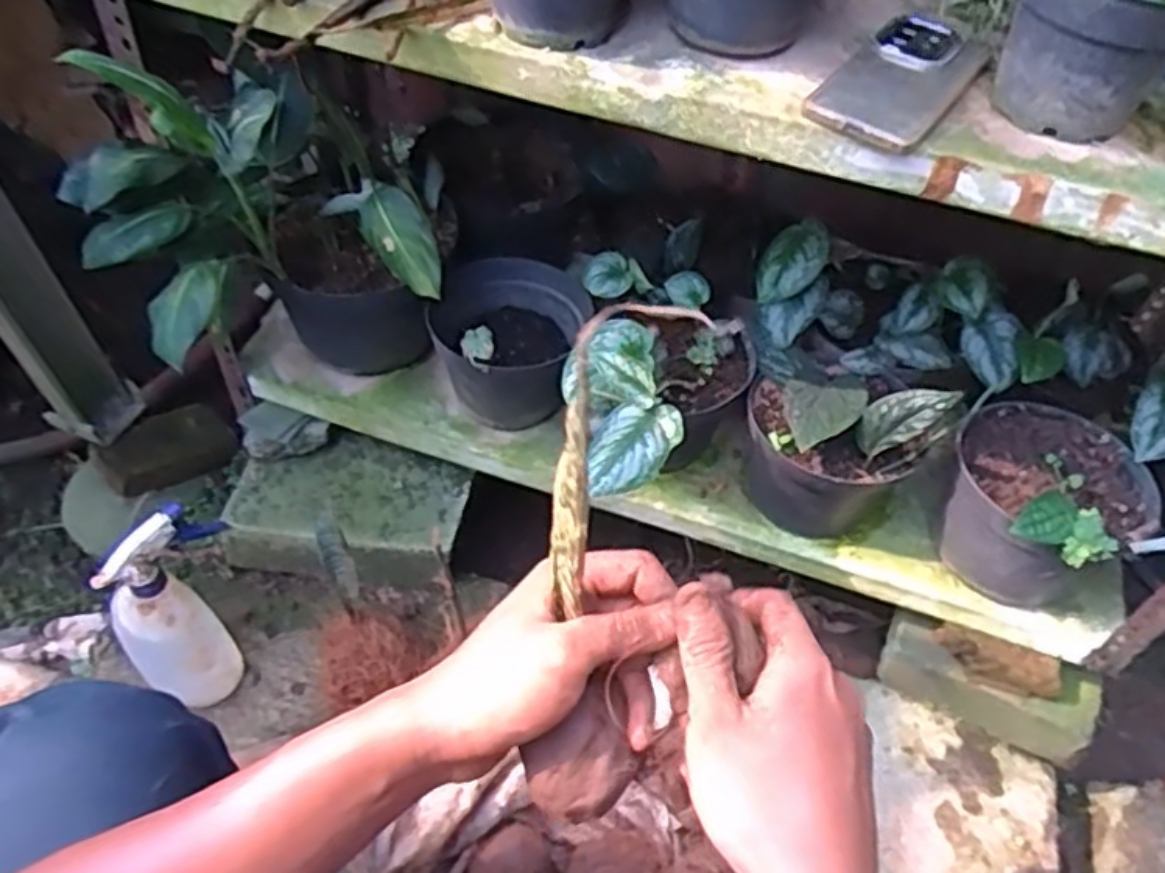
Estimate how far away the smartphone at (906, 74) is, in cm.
59.5
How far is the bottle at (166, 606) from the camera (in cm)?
83.3
